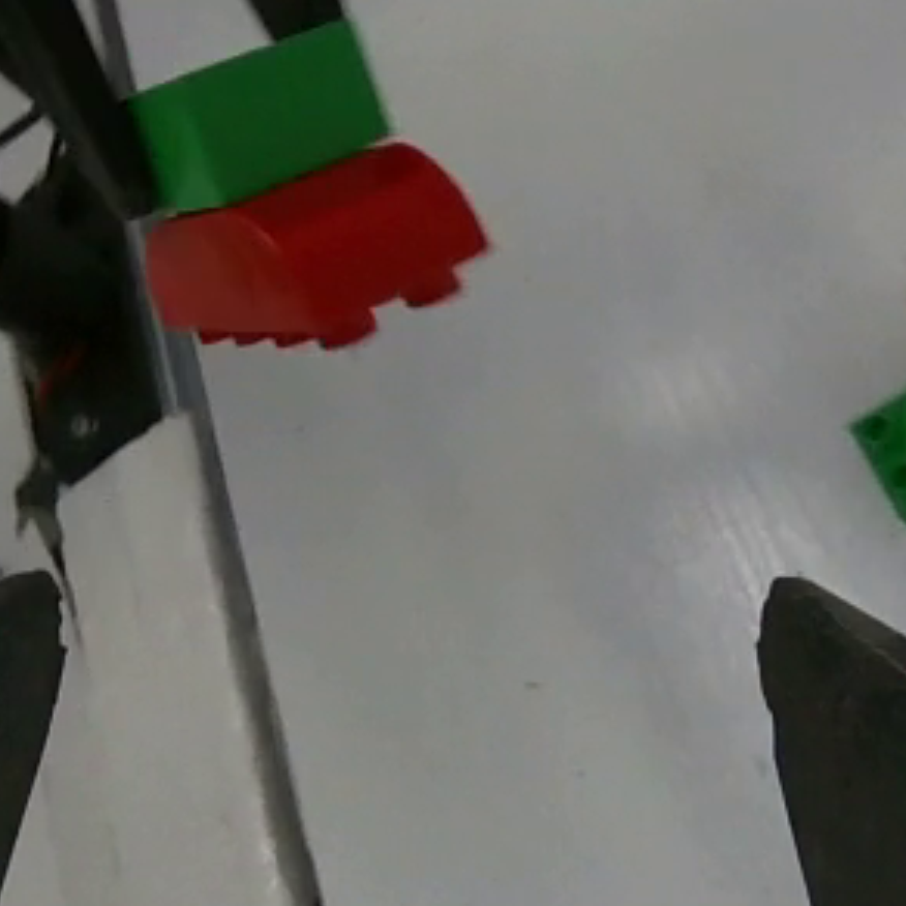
Question: Planning a pinch grasp: is the red lego near (x=290, y=268) narrower than the 4.5 centimetres finger gap?
A. No B. Yes
Answer: B.

Question: How wide must the gripper open to fit around the green lego near (x=271, y=116)?
A. 2 centimetres B. 4 centimetres
Answer: A.

Question: Quick question, how long is the green lego near (x=271, y=116)?
A. 6 centimetres B. 4 centimetres C. 11 centimetres
Answer: B.

